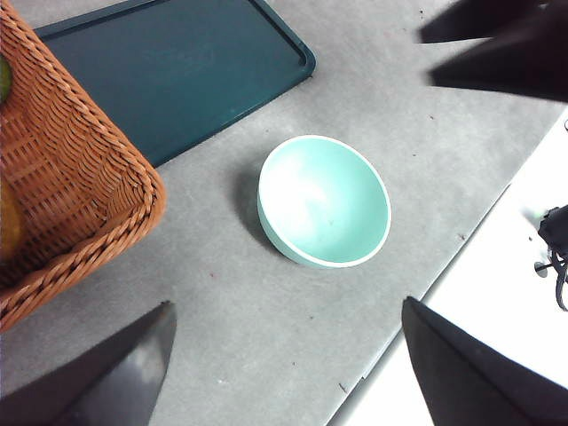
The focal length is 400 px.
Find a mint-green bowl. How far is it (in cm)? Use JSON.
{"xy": [324, 201], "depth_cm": 40.4}
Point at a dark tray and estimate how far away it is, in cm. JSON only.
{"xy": [178, 72], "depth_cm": 39.6}
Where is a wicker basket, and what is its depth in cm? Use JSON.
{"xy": [72, 204], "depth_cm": 30.6}
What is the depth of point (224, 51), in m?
0.427
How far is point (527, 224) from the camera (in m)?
0.493
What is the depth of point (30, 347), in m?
0.267
